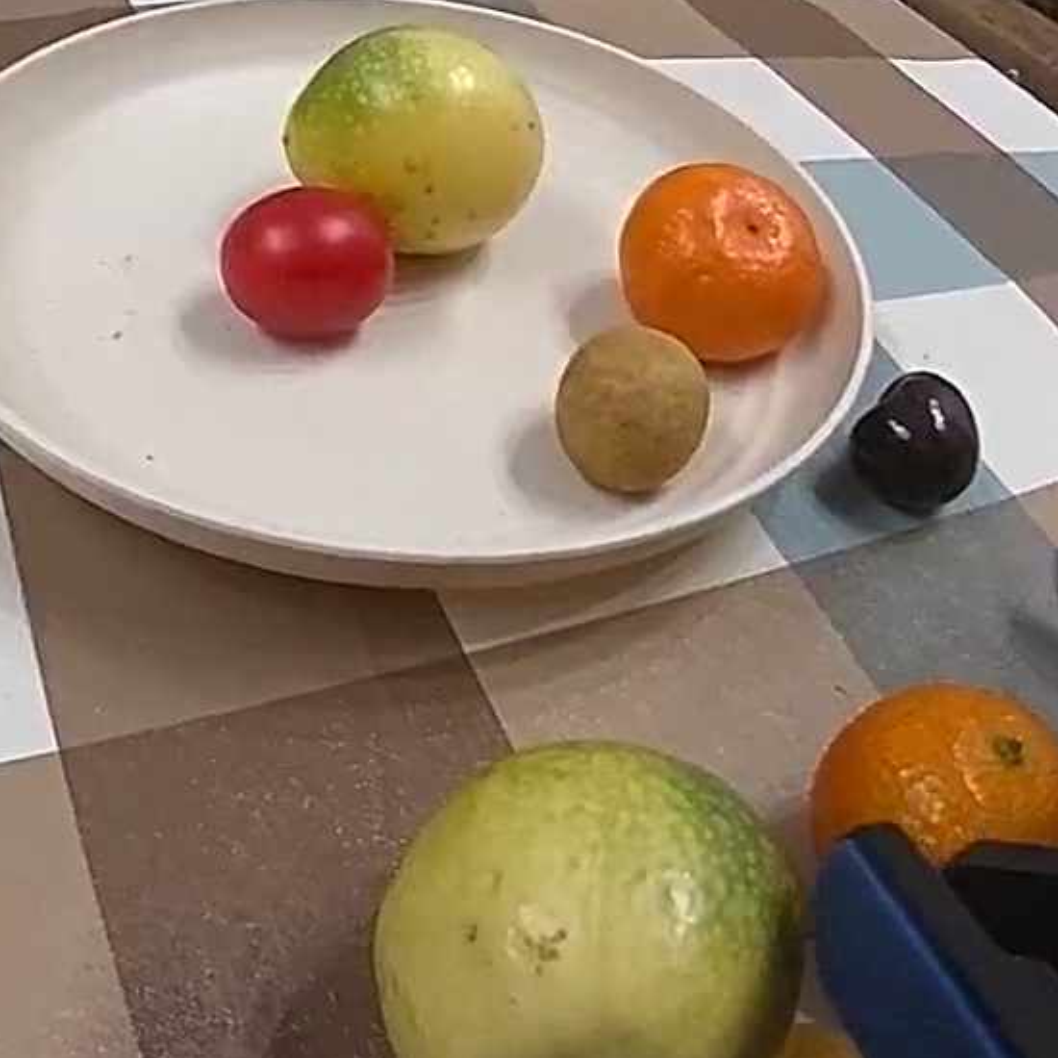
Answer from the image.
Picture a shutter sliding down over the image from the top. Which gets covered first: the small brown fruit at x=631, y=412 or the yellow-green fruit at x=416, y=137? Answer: the yellow-green fruit
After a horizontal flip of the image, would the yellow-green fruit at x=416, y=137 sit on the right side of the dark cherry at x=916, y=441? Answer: yes
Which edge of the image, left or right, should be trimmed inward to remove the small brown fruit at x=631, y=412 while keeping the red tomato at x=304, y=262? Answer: right
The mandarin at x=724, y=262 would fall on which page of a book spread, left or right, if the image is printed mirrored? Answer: left
